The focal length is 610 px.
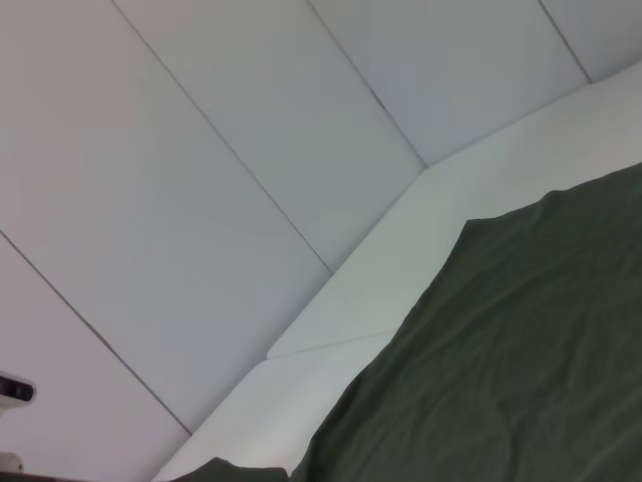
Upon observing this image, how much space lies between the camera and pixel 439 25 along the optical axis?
105.4 cm

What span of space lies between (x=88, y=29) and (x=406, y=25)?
1.740 ft

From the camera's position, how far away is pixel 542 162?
0.845m

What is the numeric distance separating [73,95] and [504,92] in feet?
2.315

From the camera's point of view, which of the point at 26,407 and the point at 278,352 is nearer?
the point at 26,407

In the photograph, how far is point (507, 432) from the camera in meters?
0.428

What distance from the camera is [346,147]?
1.177 metres

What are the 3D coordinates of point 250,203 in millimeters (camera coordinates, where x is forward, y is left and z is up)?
(1043, 132, 72)

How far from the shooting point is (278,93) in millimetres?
1107

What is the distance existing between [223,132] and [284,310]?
12.70 inches

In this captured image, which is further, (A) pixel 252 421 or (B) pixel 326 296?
(B) pixel 326 296

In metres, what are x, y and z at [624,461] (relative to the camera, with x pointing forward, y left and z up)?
(0.339, -0.164, -0.119)

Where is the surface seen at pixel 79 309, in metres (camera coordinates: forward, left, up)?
(0.867, 0.350, -0.091)

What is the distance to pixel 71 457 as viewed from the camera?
2.735ft

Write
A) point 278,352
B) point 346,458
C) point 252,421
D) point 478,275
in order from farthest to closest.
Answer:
1. point 278,352
2. point 252,421
3. point 478,275
4. point 346,458

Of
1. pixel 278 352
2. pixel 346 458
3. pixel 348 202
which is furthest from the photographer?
pixel 348 202

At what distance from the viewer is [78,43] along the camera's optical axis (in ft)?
3.012

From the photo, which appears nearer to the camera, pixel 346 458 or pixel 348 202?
pixel 346 458

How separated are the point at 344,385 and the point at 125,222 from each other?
17.48 inches

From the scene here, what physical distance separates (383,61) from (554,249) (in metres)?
0.681

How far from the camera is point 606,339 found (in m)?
0.436

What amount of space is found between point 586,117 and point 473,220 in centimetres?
24.2

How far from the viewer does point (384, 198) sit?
1.214 metres
